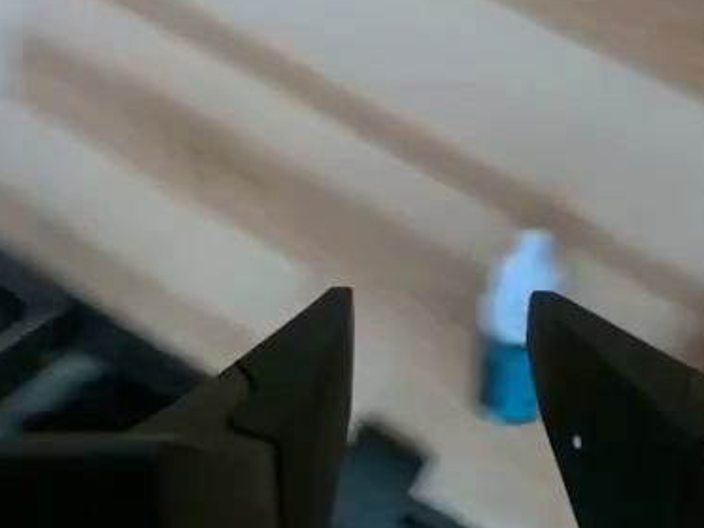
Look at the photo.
* **the bottle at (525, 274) approach-axis distance ahead of gripper:** 4 cm
* **lateral correction for the bottle:** right
